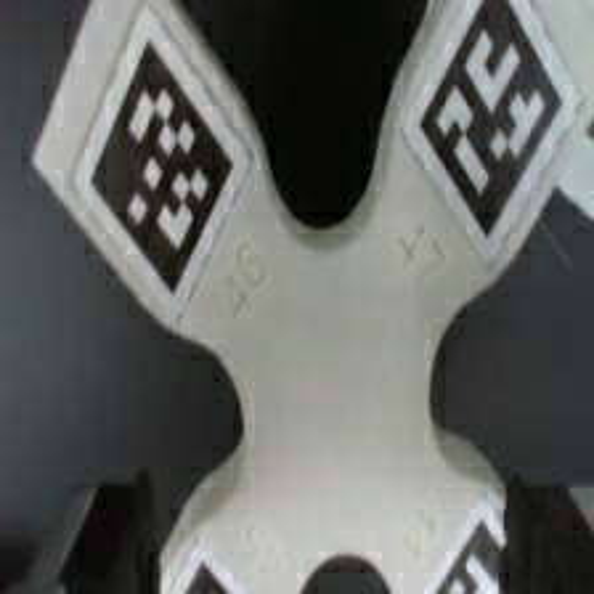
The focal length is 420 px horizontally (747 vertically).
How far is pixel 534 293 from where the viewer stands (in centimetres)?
12.9

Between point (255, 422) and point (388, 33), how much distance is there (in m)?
0.071

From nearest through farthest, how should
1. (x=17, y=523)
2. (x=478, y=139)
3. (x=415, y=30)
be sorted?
(x=478, y=139), (x=415, y=30), (x=17, y=523)

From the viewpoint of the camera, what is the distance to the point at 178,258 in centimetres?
8.6

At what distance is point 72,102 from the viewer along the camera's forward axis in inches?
3.19

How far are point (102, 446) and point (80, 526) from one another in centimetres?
6.9

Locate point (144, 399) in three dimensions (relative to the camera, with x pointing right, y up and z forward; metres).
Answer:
(-0.049, -0.019, 0.133)

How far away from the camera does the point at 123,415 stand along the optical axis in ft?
0.438

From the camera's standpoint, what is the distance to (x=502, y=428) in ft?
0.447

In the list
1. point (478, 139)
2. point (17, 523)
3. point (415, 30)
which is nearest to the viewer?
point (478, 139)

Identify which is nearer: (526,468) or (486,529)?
(486,529)

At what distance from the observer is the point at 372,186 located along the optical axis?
8.9cm

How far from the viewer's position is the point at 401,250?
0.084 m

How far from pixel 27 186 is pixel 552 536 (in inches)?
5.41

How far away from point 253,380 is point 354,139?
0.054 m

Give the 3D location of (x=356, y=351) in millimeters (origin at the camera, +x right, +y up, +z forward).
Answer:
(12, -7, 88)

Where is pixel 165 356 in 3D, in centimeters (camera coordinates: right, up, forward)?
(-4.2, -1.1, 13.0)

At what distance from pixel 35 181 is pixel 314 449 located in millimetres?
93

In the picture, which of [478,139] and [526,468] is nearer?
[478,139]

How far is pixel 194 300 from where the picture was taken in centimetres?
8.7

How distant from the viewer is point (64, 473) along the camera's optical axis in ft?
0.447

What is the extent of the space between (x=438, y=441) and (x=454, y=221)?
29 mm

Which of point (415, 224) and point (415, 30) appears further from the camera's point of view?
point (415, 30)
